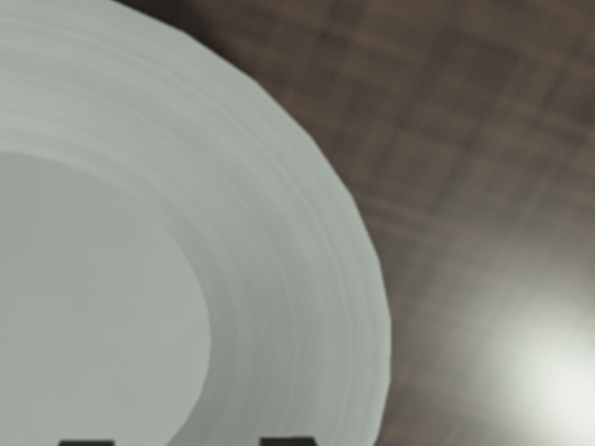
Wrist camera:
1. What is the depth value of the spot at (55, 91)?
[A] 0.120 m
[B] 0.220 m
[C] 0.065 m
A
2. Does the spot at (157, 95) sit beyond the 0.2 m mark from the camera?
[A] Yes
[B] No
B
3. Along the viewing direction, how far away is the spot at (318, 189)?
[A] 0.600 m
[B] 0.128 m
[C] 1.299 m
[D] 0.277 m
B
